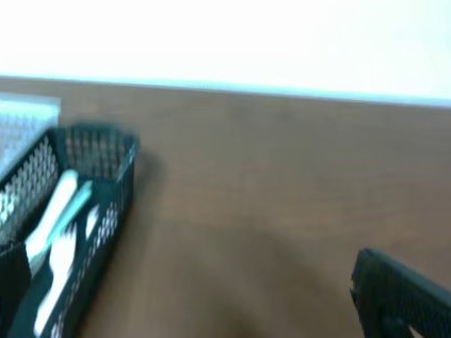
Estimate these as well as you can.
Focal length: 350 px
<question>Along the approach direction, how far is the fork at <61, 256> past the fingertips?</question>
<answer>Still 8.5in.</answer>
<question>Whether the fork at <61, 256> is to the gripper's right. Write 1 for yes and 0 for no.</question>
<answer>0</answer>
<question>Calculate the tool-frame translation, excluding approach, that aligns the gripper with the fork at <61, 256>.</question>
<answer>Move 5.4in to the left and 7.6in down.</answer>
